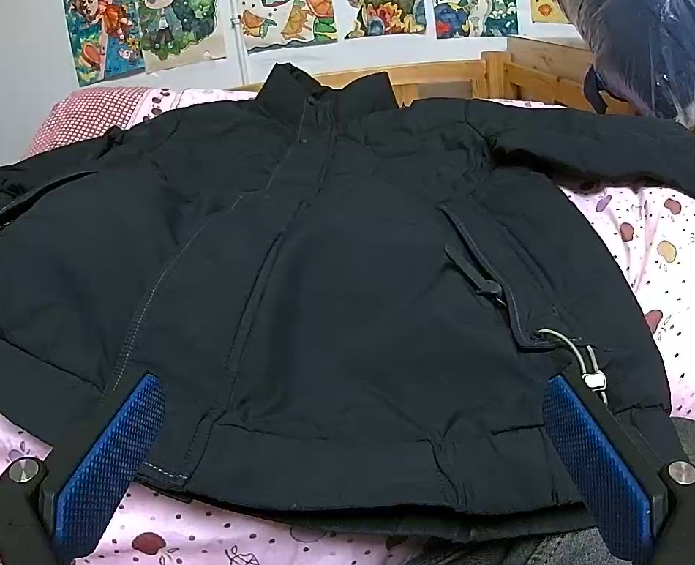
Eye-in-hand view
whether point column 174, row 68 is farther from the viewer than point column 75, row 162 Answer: yes
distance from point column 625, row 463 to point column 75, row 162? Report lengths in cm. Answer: 59.8 cm
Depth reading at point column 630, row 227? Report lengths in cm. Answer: 29.6 cm
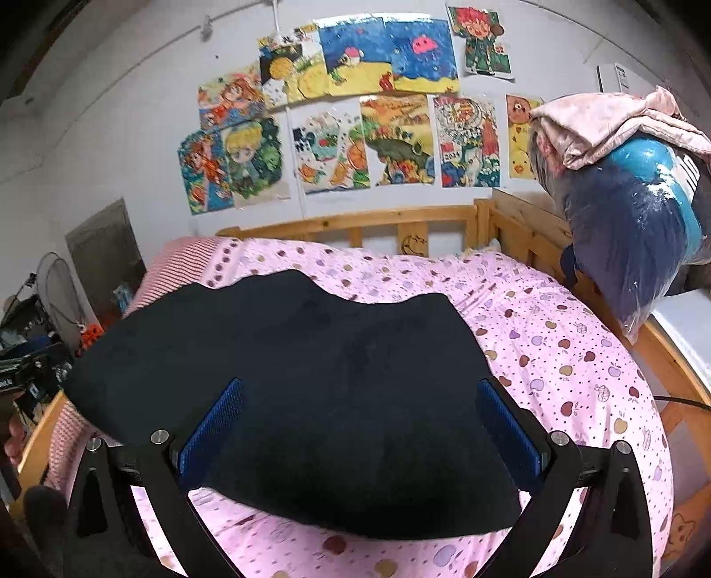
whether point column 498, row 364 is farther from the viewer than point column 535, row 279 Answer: no
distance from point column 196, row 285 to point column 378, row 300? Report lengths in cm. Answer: 33.1 cm
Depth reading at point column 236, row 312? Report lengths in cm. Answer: 31.1 cm
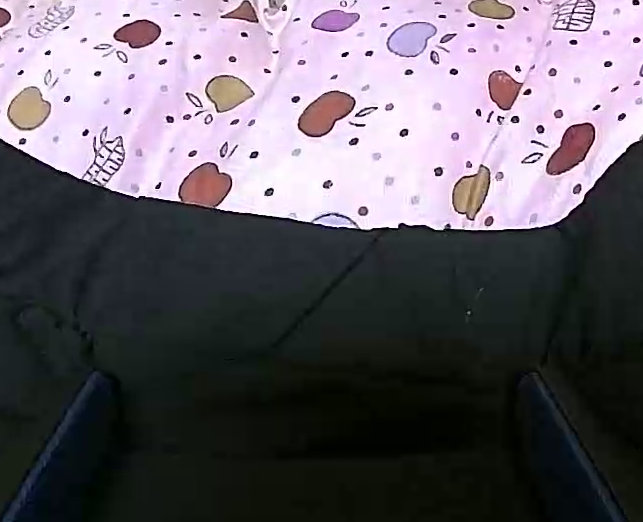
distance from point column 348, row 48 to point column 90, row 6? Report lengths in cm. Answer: 12.0 cm
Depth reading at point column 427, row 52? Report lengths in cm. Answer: 19.4 cm
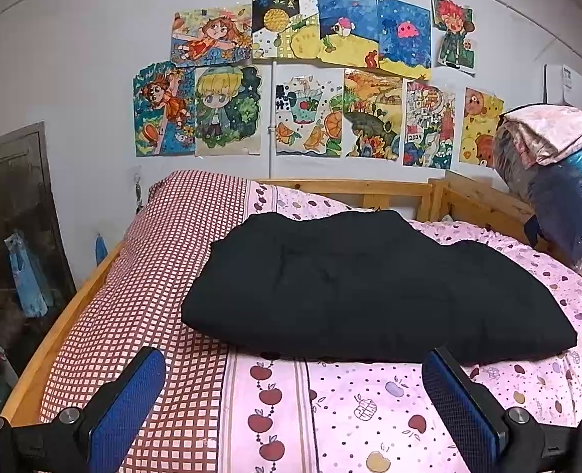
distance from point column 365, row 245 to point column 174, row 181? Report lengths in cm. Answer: 44.8 cm
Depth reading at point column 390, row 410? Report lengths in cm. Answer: 22.7 cm
